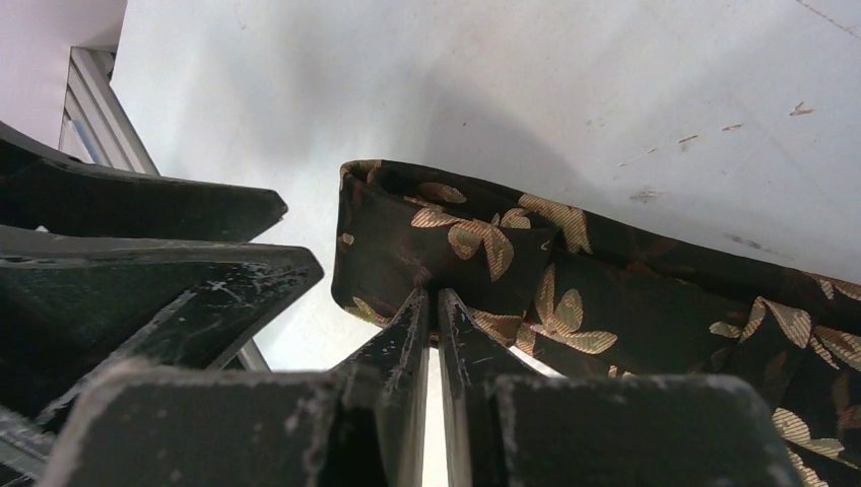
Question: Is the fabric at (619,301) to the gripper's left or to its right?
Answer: Right

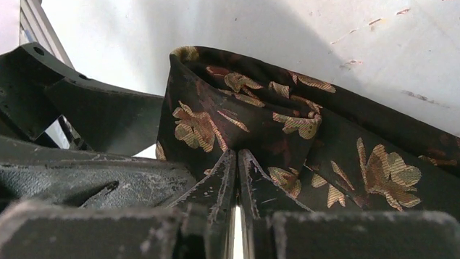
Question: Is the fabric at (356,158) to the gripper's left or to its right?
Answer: Right

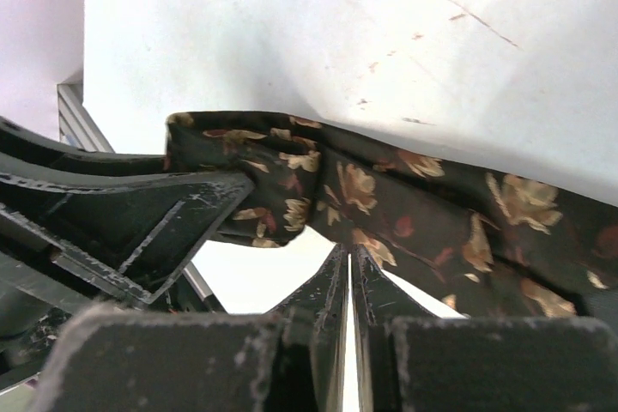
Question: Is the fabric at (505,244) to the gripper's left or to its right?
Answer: Right

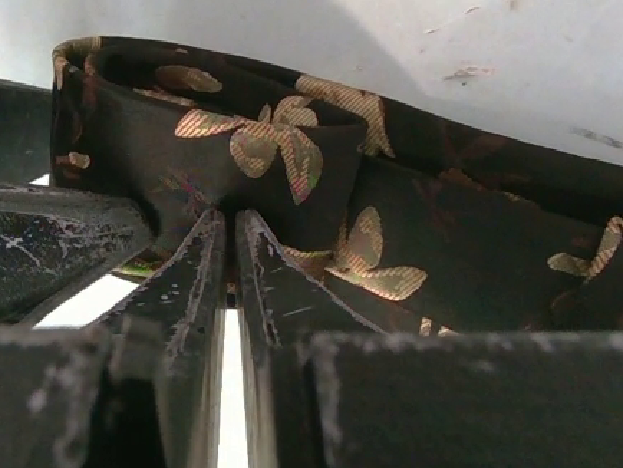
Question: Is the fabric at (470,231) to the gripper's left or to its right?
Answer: Right

